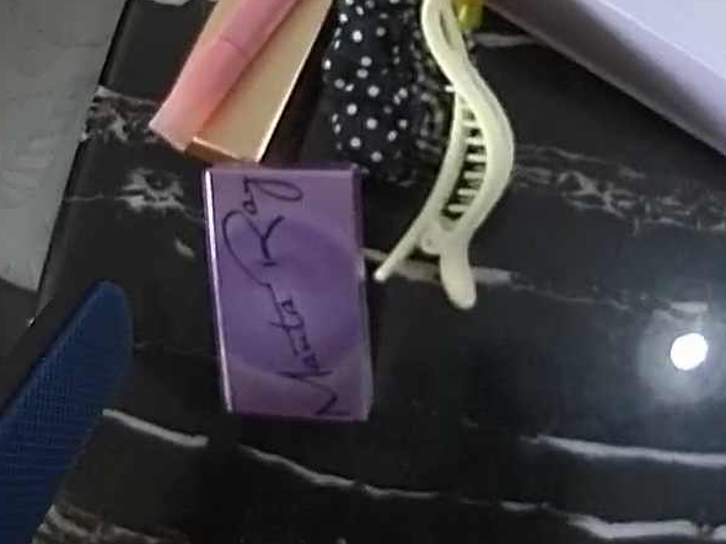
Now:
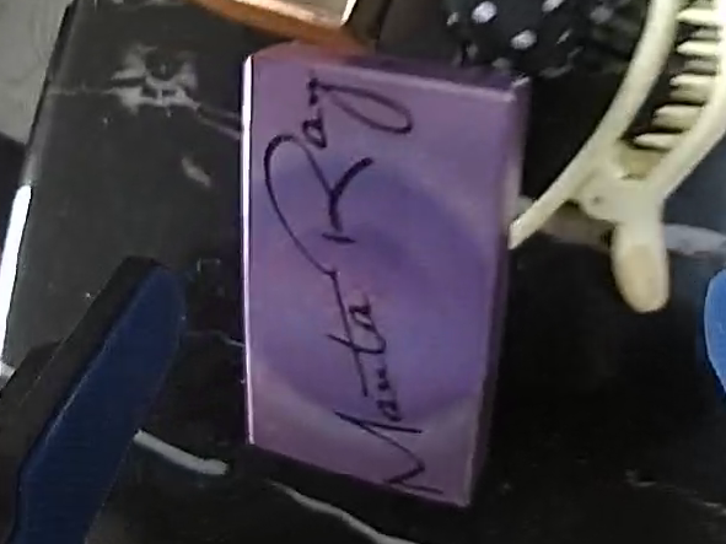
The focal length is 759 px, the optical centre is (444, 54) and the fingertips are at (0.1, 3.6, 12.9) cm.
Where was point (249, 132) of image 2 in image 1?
[211, 212]
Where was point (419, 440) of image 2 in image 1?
[331, 378]
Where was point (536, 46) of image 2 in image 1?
[383, 160]
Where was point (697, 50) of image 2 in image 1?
[474, 159]
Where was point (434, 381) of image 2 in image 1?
[334, 337]
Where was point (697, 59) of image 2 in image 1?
[474, 164]
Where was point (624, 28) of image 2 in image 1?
[435, 151]
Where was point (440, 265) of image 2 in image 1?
[328, 270]
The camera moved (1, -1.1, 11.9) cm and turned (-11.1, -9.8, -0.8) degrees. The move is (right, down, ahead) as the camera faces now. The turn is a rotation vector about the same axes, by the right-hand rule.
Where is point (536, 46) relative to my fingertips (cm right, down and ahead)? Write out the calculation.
Match in image 1: (383, 160)
Lens distortion: too large to triangulate
Estimated depth ≈ 13.3 cm
Right of the camera = (x - centre x) · depth / focal length = (536 - 444) · 13.3 / 759 = 1.6 cm
Down from the camera = (y - centre y) · depth / focal length = (46 - 54) · 13.3 / 759 = -0.1 cm
From the fingertips = (right, down, depth) - fingertips = (1.6, -0.1, 13.3) - (0.1, 3.6, 12.9) = (1.5, -3.7, 0.4) cm
Between the fingers? no
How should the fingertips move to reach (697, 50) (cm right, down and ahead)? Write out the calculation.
Match in image 1: (474, 159)
Lens distortion: small
With the camera's turn undone = (474, 159) rotated by (11.1, 9.8, 0.8) degrees = (605, 13)
Parallax in x = 605 - 697 = -92 px
Pixels from centre = 605 - 444 = 161 px
Depth = (focal length · move right - pixels from centre · move ahead) / parallax = (759 · 1 - 161 · 11.9) / (-92) = (759 - 1915.9) / (-92) = -1156.9 / (-92) = 12.6 cm
Right of the camera ≈ 4.4 cm
Down from the camera ≈ -0.1 cm
From the fingertips = (right, down, depth) - fingertips = (4.4, -0.1, 12.6) - (0.1, 3.6, 12.9) = (4.3, -3.7, -0.3) cm
Between the fingers? no
